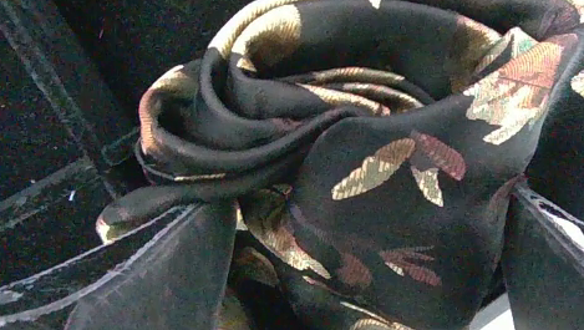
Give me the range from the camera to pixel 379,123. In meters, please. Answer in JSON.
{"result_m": 0.10}
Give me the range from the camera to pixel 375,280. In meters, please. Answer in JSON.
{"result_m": 0.12}
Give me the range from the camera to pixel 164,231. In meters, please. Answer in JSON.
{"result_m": 0.11}
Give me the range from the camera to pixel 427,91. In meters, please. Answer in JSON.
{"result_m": 0.12}
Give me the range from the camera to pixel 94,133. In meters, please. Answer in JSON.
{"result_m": 0.14}
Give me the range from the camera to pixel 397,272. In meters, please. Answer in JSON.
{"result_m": 0.11}
